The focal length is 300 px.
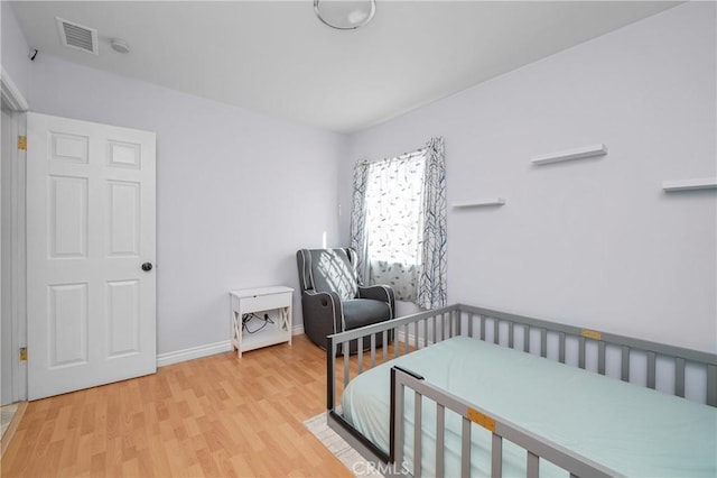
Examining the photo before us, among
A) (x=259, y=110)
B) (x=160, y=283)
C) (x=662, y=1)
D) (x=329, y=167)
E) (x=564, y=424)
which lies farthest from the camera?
(x=329, y=167)

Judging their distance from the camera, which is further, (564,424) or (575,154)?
(575,154)

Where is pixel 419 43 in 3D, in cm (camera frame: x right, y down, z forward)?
(43, -137, 213)

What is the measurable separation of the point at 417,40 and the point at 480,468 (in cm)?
243

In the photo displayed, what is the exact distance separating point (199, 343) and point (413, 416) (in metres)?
2.46

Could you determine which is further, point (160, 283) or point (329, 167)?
point (329, 167)

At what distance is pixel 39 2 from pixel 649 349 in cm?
411

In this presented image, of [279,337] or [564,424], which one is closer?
[564,424]

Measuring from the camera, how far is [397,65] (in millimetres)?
2414

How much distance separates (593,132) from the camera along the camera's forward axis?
2053 millimetres

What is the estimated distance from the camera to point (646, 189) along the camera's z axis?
6.07 ft

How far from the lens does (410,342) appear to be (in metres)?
3.31

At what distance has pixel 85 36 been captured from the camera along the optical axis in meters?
2.09

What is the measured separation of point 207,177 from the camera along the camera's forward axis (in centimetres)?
307

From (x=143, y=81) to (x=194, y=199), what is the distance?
1.09 m

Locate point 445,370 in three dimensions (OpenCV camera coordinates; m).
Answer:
(0.52, 0.79, 1.83)

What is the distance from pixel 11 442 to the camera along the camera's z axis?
1755 millimetres

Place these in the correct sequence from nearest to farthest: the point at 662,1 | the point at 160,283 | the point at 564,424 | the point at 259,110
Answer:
1. the point at 564,424
2. the point at 662,1
3. the point at 160,283
4. the point at 259,110

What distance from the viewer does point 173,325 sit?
2.87 meters

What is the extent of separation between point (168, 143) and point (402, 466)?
123 inches

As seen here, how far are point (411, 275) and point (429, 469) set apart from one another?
7.11 feet

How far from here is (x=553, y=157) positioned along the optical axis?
212cm

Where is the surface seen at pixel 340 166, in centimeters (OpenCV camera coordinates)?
(-25, -98, 415)
